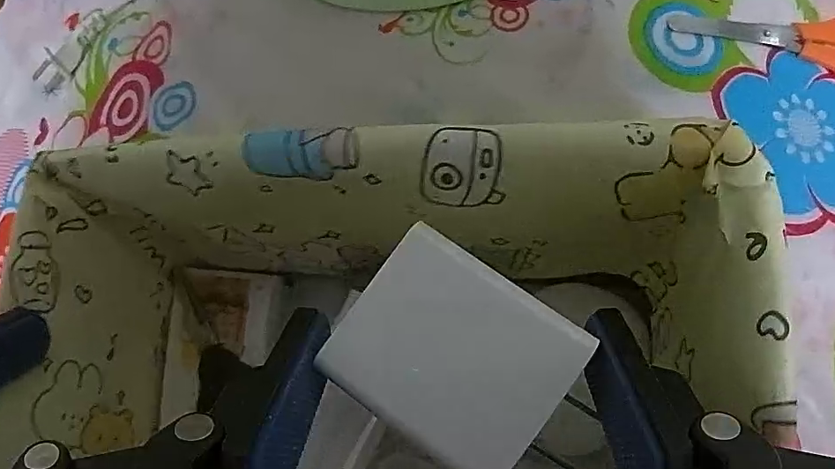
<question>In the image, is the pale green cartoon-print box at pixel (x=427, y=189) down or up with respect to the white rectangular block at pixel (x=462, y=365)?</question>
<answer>up</answer>
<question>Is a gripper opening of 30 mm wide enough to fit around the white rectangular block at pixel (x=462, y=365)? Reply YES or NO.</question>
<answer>NO</answer>
